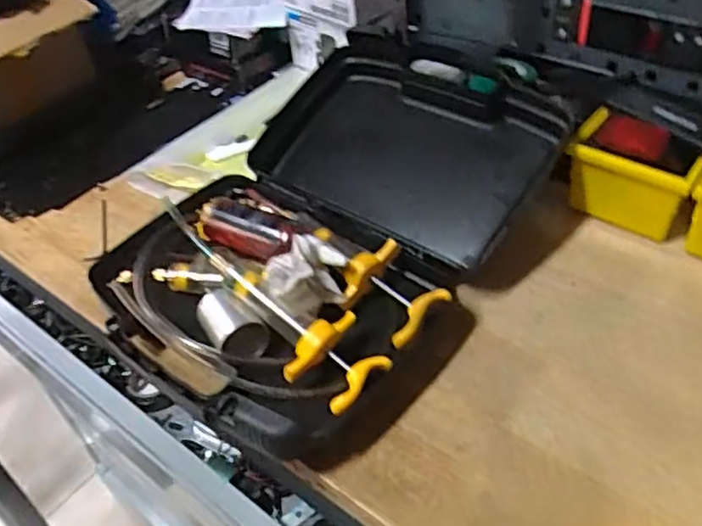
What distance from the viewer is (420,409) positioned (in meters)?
0.47

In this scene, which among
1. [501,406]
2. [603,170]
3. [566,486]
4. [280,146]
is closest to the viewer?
[566,486]

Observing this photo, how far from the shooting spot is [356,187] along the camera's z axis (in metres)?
0.63

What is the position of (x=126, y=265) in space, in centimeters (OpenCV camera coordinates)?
(-19.1, 0.2, 55.0)

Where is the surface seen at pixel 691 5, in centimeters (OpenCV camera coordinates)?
(29.0, -22.0, 55.8)

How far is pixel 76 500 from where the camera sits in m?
1.30

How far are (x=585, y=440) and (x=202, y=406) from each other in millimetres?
260

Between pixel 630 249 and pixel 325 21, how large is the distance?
39.7 cm

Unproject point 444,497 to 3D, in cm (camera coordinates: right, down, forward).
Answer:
(6.0, 15.1, 41.8)

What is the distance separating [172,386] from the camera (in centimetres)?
45.2

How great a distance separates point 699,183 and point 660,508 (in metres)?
0.25

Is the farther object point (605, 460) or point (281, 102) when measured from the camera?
point (281, 102)

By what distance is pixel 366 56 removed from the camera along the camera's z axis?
0.66m

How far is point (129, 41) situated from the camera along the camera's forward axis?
31.73 inches

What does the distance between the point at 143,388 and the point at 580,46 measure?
0.56 meters

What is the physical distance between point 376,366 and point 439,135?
0.27 meters

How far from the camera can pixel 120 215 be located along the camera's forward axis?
0.65 metres

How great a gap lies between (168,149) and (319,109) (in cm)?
16.6

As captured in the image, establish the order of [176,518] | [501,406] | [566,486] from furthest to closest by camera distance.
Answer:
[176,518]
[501,406]
[566,486]

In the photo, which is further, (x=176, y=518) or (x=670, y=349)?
(x=176, y=518)

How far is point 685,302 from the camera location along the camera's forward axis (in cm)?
51.9

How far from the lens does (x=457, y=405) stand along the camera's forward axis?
1.531ft

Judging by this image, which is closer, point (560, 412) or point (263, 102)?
point (560, 412)
